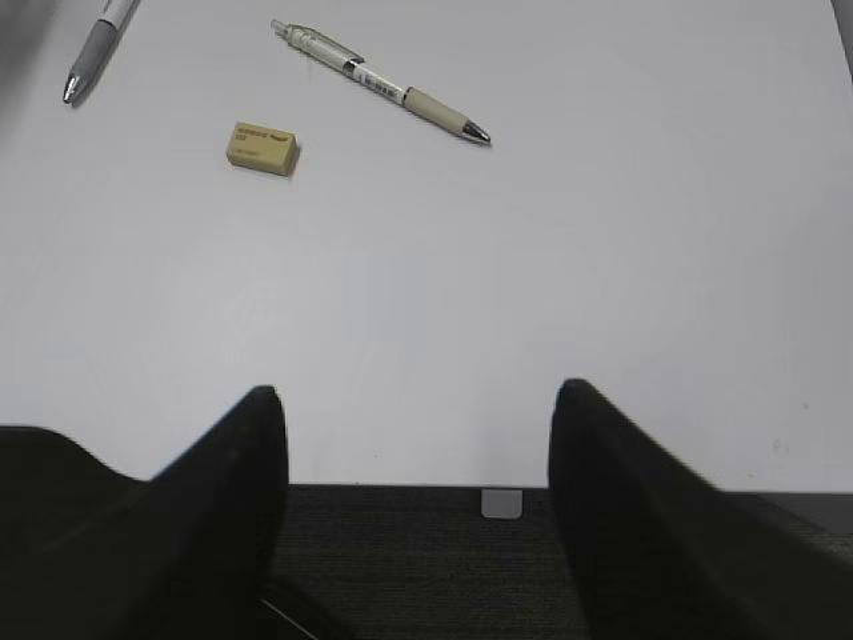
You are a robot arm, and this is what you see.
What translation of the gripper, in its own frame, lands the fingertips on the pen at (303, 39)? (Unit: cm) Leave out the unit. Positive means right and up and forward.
-6.3, 5.1, 30.7
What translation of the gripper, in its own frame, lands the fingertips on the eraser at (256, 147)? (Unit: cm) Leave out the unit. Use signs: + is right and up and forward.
-8.4, 0.1, 25.3
